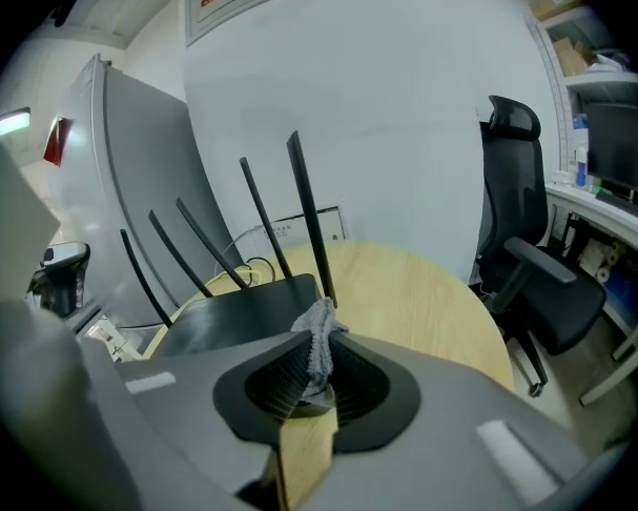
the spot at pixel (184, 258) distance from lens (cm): 42
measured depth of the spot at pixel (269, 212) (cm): 46
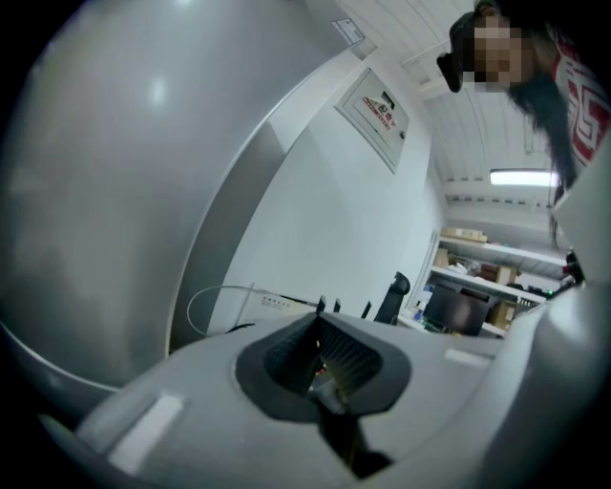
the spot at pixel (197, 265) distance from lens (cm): 48
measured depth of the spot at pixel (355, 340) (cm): 6
